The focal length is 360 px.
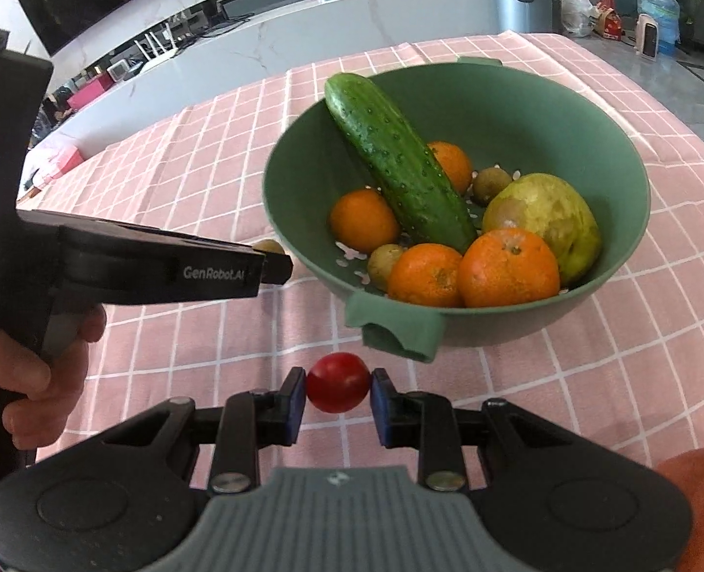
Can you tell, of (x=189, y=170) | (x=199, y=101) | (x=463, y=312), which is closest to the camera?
(x=463, y=312)

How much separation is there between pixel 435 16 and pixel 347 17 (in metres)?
0.397

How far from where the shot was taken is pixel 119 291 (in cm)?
9.7

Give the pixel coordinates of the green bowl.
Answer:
(628, 235)

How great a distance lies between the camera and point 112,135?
1515 mm

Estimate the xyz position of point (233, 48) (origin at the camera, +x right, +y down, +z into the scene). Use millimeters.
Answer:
(-517, -1062, 1317)

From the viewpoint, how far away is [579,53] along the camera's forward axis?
36.8 centimetres

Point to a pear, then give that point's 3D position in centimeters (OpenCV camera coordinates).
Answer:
[548,220], at (9.0, -3.0, 14.9)

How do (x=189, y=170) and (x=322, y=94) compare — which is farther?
(x=322, y=94)

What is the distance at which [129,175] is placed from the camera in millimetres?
409

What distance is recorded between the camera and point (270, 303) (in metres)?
0.231

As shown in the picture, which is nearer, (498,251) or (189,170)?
(498,251)

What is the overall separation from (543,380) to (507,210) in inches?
3.48

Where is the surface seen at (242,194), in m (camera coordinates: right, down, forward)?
(-0.096, -0.081, 0.307)

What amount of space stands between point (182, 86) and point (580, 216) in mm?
1799

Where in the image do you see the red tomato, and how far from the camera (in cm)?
(339, 382), 12.7 cm

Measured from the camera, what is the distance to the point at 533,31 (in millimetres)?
1049

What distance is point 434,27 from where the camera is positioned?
4.354 ft

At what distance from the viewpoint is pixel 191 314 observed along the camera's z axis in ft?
0.792

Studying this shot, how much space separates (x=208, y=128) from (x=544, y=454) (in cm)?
48.0

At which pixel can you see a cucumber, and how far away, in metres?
(396, 162), 0.188 metres
